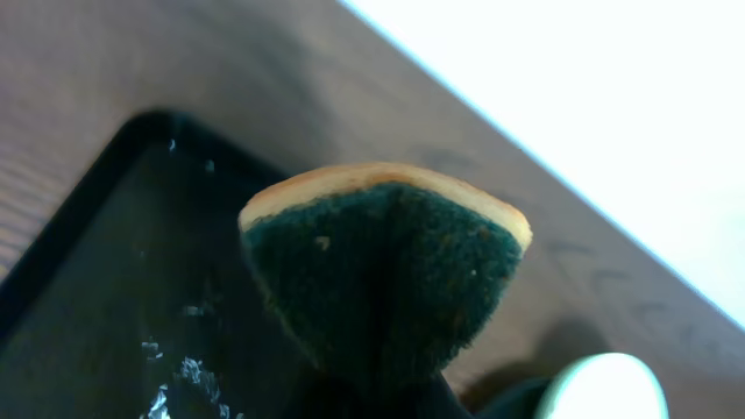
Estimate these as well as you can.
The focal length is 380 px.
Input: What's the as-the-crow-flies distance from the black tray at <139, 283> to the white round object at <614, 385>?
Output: 47.8 centimeters
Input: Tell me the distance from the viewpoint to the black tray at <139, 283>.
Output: Close to 24.6 centimeters.
